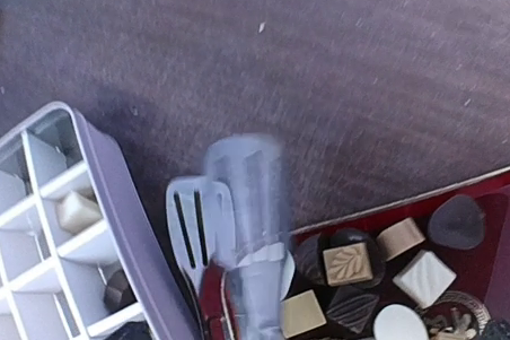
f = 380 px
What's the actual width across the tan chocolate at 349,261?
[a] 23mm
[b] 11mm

a

